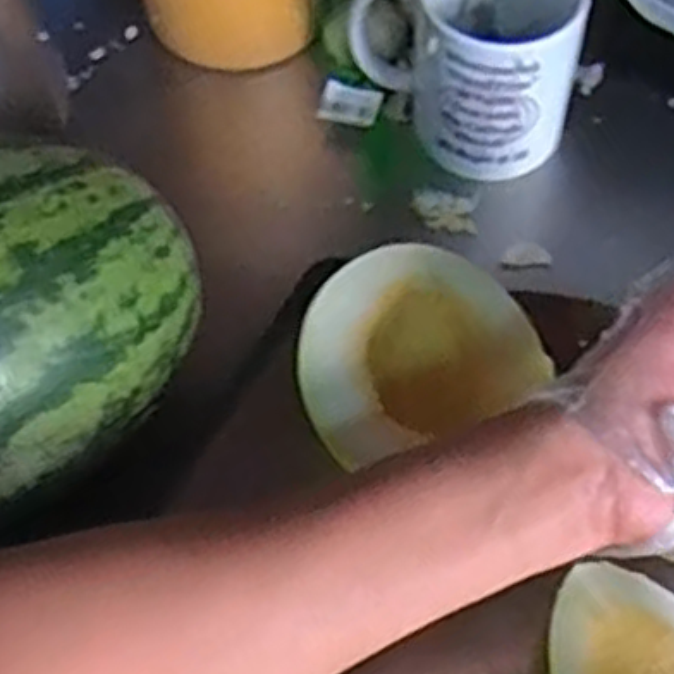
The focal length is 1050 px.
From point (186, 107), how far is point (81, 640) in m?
0.370

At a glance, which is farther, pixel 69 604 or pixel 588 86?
pixel 588 86

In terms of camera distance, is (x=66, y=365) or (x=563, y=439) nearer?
(x=563, y=439)

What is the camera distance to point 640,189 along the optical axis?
0.584 meters

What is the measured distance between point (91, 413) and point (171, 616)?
115mm

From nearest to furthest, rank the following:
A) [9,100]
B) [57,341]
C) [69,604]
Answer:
[69,604], [57,341], [9,100]

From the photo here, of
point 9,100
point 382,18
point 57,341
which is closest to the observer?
point 57,341

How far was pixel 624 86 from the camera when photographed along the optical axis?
1.905ft

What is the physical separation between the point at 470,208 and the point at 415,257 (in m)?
0.126

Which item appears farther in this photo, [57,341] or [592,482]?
[57,341]

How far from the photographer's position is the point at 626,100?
1.907ft

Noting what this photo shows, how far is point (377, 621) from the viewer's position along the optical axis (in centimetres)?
32.1

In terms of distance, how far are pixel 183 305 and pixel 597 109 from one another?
0.287 m

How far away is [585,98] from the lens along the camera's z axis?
1.936 feet

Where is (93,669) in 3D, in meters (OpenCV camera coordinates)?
(-0.070, 0.095, 0.300)

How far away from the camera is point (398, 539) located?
12.52 inches

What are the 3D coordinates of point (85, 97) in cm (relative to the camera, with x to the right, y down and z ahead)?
(-14.0, -13.4, 60.4)

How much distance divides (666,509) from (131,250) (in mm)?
218

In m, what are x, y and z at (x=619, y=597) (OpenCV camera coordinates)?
(0.100, 0.092, 0.361)

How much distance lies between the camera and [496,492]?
322 millimetres

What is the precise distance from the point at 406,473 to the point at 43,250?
0.516 ft

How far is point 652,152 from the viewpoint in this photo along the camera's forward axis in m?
0.581

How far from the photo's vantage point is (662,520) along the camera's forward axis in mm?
320
